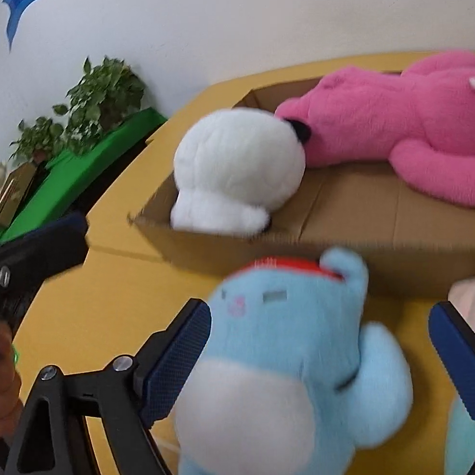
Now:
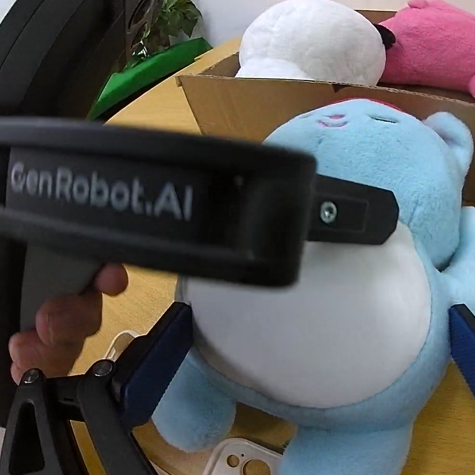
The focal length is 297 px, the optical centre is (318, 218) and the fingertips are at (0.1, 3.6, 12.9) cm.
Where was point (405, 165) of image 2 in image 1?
[290, 337]
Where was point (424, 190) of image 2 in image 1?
[307, 353]
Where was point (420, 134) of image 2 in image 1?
[305, 298]
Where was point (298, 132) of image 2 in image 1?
[217, 319]
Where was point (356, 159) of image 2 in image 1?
[255, 342]
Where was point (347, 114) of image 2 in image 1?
[247, 297]
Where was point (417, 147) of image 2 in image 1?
[300, 315]
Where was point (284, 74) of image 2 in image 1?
[211, 213]
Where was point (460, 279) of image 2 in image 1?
[356, 395]
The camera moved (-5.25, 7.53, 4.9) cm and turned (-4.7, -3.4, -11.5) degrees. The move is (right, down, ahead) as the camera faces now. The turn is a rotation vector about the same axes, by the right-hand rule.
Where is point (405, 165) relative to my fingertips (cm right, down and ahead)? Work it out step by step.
Match in image 1: (290, 337)
Lens distortion: too large to triangulate
Estimated depth ≈ 11.7 cm
Right of the camera ≈ 3.6 cm
Down from the camera ≈ -2.2 cm
Offset = (right, down, depth) − fingertips = (3.6, -2.2, 11.7) − (0.1, 3.6, 12.9) = (3.5, -5.8, -1.2) cm
Between the fingers? no
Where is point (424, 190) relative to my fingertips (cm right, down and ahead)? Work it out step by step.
Match in image 1: (307, 353)
Lens distortion: too large to triangulate
Estimated depth ≈ 11.4 cm
Right of the camera ≈ 4.3 cm
Down from the camera ≈ -1.1 cm
Offset = (right, down, depth) − fingertips = (4.3, -1.1, 11.4) − (0.1, 3.6, 12.9) = (4.2, -4.7, -1.5) cm
Between the fingers? no
